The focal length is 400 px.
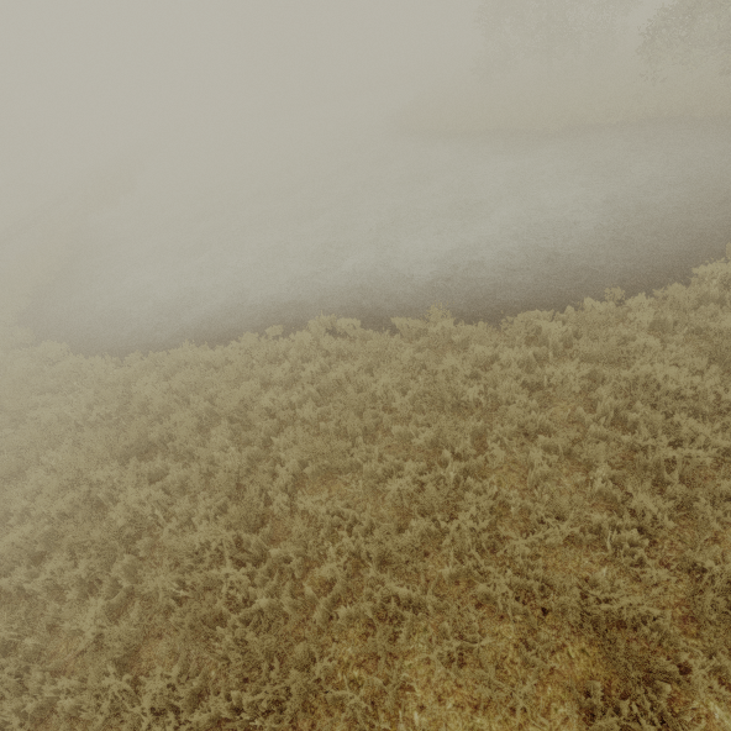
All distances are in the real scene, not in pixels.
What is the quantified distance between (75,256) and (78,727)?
72.6 ft

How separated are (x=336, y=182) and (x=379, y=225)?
773cm

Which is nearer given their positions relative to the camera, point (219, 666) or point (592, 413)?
point (219, 666)

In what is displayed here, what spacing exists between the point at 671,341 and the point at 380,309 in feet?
19.2

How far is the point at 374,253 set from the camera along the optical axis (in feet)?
41.9

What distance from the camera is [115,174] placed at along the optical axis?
2925 cm

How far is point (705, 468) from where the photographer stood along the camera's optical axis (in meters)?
4.95

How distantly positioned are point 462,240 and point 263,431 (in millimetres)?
8580

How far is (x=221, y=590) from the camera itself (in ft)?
15.3

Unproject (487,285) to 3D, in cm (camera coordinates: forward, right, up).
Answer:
(974, 297, 194)

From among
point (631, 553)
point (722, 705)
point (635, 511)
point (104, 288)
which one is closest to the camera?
point (722, 705)

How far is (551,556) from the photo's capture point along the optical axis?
469cm

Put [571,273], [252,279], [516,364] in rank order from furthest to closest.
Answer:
[252,279] → [571,273] → [516,364]

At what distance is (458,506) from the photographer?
5152mm

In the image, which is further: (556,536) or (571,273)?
(571,273)

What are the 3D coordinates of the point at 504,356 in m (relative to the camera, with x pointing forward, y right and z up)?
(6.94, 2.43, 0.15)

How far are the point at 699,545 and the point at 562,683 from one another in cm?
209

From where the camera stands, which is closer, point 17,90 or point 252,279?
point 252,279

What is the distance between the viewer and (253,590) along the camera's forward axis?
15.9 feet

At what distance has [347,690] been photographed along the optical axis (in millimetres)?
3618
